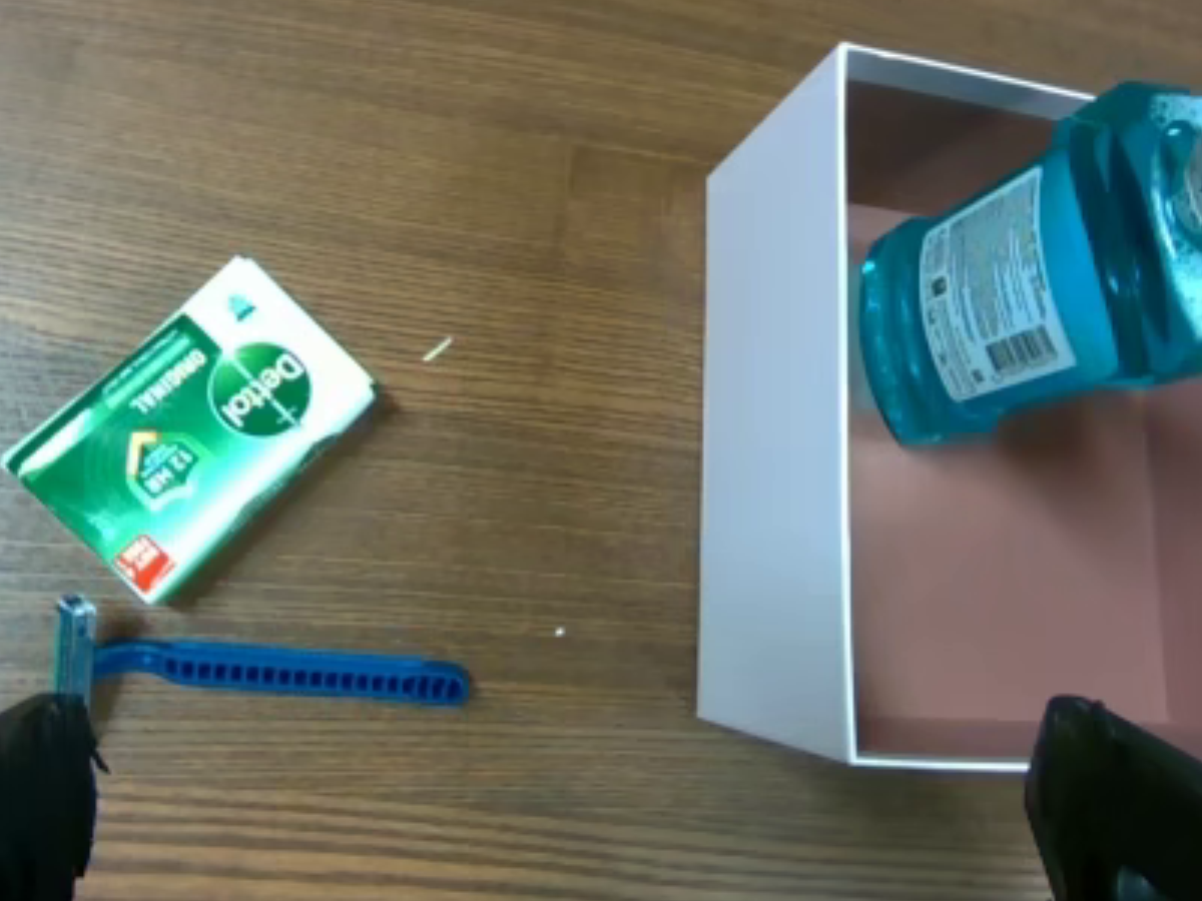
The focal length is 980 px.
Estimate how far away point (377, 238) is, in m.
0.32
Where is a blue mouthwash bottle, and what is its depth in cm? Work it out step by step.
Pixel: (1056, 292)
Endpoints: (1109, 94), (1183, 376)
Span in the image = √((1183 − 1109)² + (376 − 94)²) = 292 px
Real span ≈ 7.3 cm
Distance from the camera = focal length × real span / span in the image = 980 × 7.3 / 292 = 24.5 cm
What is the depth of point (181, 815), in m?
0.27
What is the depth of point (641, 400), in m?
0.33
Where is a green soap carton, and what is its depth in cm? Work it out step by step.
Pixel: (181, 442)
Endpoints: (80, 533), (308, 316)
Span in the image = √((308 − 80)² + (533 − 316)²) = 315 px
Real span ≈ 8.4 cm
Distance from the camera = focal length × real span / span in the image = 980 × 8.4 / 315 = 26.1 cm
